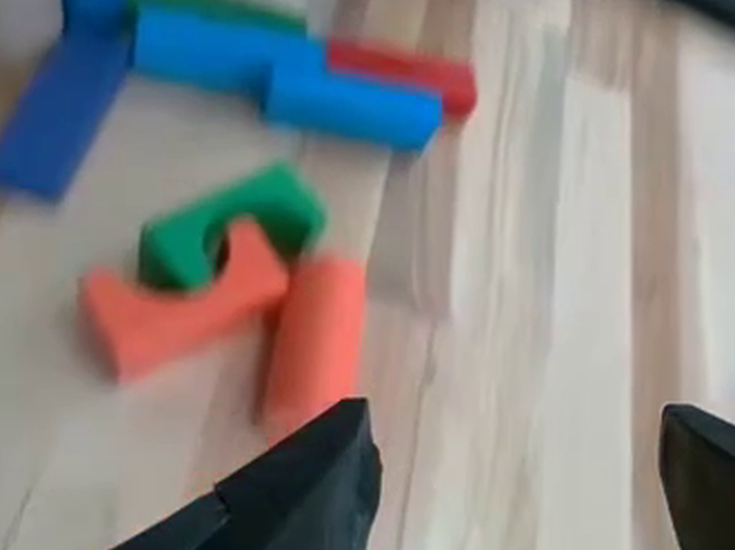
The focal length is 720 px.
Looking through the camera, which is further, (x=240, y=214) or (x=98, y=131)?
(x=98, y=131)

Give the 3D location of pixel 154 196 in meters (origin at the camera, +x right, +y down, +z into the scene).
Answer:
(-0.081, -0.030, 0.292)

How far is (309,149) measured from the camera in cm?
32.5

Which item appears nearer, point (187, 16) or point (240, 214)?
point (240, 214)

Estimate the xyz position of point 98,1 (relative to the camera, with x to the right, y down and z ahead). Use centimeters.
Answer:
(-10.3, -10.7, 30.0)

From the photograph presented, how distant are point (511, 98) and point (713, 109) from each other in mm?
151

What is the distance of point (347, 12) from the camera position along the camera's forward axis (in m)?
0.372

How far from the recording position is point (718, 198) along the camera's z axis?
0.397m

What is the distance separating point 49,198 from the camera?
274 mm

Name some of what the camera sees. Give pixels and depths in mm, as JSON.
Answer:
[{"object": "red arch", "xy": [169, 313], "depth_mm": 240}, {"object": "green arch", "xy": [212, 227], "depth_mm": 264}, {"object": "red cylinder", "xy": [311, 338], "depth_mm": 253}]

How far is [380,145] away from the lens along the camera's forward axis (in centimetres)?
33.5

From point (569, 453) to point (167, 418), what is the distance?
0.159 metres

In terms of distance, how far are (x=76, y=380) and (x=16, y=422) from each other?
0.021 meters

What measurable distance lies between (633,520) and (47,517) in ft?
0.714

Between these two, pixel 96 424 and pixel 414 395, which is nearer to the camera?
pixel 96 424

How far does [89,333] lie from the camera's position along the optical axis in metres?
0.259

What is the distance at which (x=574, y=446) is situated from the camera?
293mm

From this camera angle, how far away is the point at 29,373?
0.814ft
